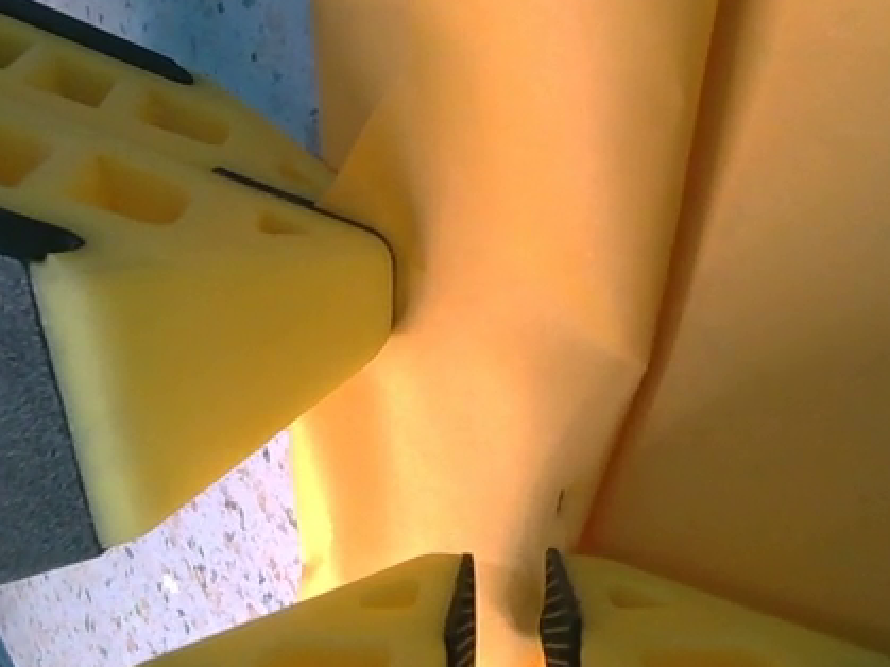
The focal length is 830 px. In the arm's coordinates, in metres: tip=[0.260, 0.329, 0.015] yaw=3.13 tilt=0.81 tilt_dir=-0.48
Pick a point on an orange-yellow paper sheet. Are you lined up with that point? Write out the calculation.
Orange-yellow paper sheet: pixel (748, 113)
Where the gripper would land if lowered straight down: (529, 586)
Gap right in the picture ≈ 0.024 m
Gap up in the picture ≈ 0.051 m
Picture right, in the arm's axes = (cos(yaw), sin(yaw)) = (cos(3.13), sin(3.13)) = (-1.000, 0.012)
Picture up, in the arm's axes = (-sin(yaw), cos(yaw)) = (-0.012, -1.000)
Move = gap right * picture right + gap up * picture up = 0.024 * (-1.000, 0.012) + 0.051 * (-0.012, -1.000) = (-0.025, -0.051) m
Goal = tip + move = (0.260, 0.329) + (-0.025, -0.051) = (0.235, 0.278) m
Length of the move = sqrt((-0.025)^2 + (-0.051)^2) = 0.057 m
Lined up (within 0.02 m)? 0.057 >= 0.02, so no
